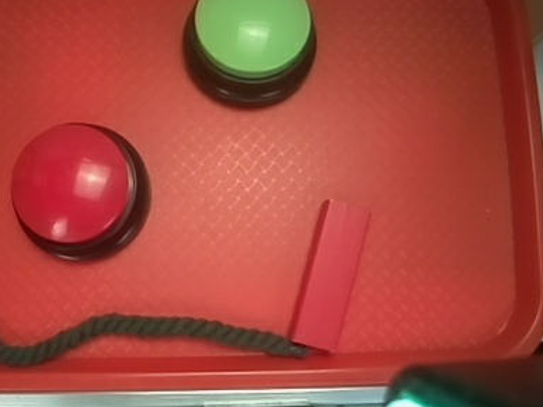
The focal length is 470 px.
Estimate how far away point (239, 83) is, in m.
0.29
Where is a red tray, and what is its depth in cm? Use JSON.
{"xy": [435, 112], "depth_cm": 31.1}
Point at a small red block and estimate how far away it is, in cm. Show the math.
Position in the image: (331, 274)
Endpoints: (311, 346), (348, 204)
Size in pixels = sqrt((348 - 311)**2 + (346 - 204)**2) = 147 px
Physical size ~ 9.3 cm
Distance = focal length * physical size / size in pixels = 470 * 9.3 / 147 = 29.7 cm
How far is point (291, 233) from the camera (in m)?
0.30
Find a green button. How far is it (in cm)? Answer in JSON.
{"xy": [251, 24], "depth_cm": 27.9}
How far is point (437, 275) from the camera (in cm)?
30.2
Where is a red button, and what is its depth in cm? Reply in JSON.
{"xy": [75, 185], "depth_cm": 26.8}
